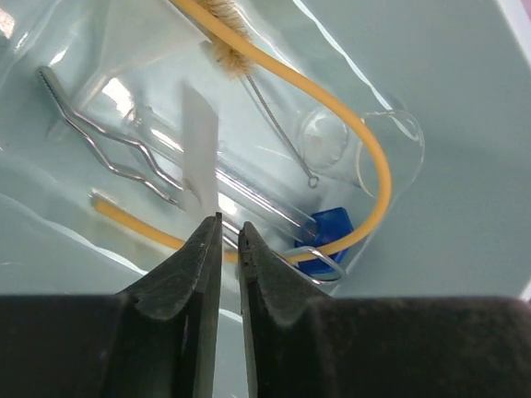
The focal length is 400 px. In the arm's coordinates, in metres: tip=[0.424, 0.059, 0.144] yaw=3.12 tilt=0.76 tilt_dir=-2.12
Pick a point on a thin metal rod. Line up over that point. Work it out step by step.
Thin metal rod: pixel (280, 131)
Going straight down, the gripper lands at: (149, 167)
Offset right in the picture ≈ 0.095 m
Offset up in the picture ≈ 0.019 m
Picture right, in the arm's axes = (cos(yaw), sin(yaw)) = (cos(3.12), sin(3.12)) = (-1.000, 0.022)
Picture up, in the arm's axes = (-sin(yaw), cos(yaw)) = (-0.022, -1.000)
Move = offset right · picture right + offset up · picture up = 0.095 · (-1.000, 0.022) + 0.019 · (-0.022, -1.000) = (-0.095, -0.017) m
New position = tip + move = (0.424, 0.059) + (-0.095, -0.017) = (0.329, 0.042) m
Distance to move = √((-0.095)² + (-0.017)²) = 0.097 m
Lined up to begin with (within 0.02 m)? 0.097 ≥ 0.02, so no
